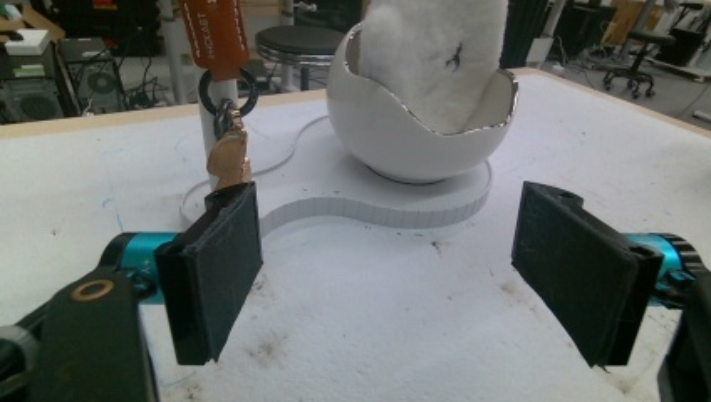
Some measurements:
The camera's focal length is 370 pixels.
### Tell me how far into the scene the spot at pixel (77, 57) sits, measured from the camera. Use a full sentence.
Along the camera's viewing axis, the spot at pixel (77, 57) is 125.3 cm out.

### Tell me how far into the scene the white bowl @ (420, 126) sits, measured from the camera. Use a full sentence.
Along the camera's viewing axis, the white bowl @ (420, 126) is 21.4 cm out.

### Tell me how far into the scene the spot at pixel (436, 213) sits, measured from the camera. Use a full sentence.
Along the camera's viewing axis, the spot at pixel (436, 213) is 25.3 cm out.

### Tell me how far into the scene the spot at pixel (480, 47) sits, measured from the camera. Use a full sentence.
Along the camera's viewing axis, the spot at pixel (480, 47) is 25.7 cm out.

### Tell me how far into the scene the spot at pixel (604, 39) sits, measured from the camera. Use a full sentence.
Along the camera's viewing axis, the spot at pixel (604, 39) is 354.3 cm out.

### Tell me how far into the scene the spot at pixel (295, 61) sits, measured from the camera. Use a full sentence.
Along the camera's viewing axis, the spot at pixel (295, 61) is 104.2 cm out.

